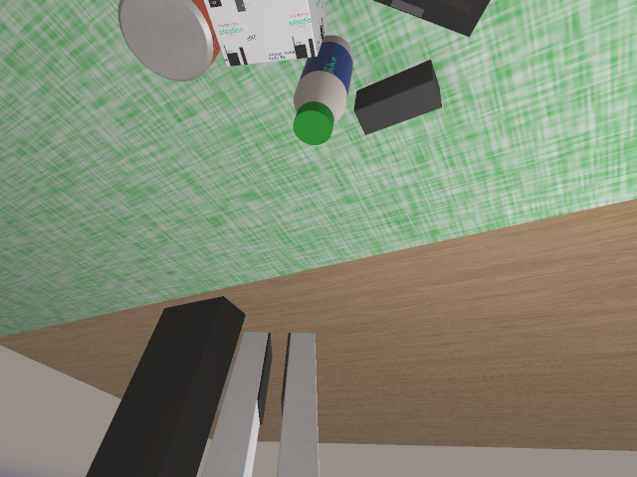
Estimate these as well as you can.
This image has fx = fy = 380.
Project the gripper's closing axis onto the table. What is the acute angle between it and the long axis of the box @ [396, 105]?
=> 29°.
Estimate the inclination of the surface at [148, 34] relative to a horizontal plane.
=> 0°.
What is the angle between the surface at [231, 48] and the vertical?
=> 90°.
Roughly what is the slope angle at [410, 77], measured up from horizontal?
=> 90°.
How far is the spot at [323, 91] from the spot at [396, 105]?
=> 3.5 inches.
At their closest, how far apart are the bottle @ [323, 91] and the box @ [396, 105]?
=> 0.7 inches.
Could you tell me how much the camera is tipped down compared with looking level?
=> 40°.
